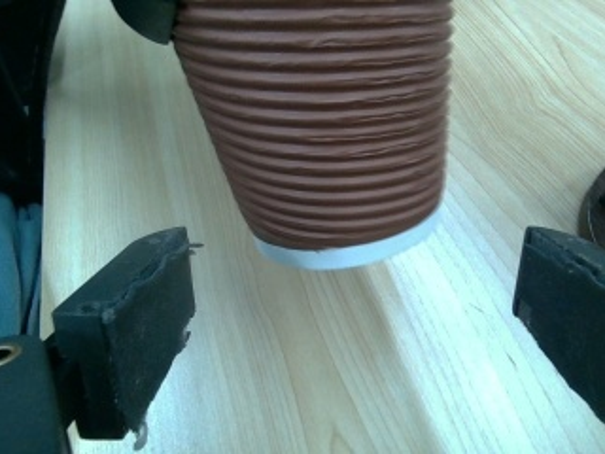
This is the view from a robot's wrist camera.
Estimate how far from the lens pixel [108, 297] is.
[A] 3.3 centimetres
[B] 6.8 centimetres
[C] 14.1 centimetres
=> [B] 6.8 centimetres
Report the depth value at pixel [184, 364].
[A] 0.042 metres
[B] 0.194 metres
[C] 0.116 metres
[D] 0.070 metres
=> [B] 0.194 metres
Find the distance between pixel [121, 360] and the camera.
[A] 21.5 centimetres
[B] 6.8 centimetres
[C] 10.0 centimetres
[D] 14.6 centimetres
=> [B] 6.8 centimetres
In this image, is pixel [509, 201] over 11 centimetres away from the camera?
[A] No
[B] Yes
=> [B] Yes
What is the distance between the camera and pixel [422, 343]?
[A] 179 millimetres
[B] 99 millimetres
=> [A] 179 millimetres
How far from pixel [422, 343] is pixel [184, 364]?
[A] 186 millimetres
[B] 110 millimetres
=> [B] 110 millimetres
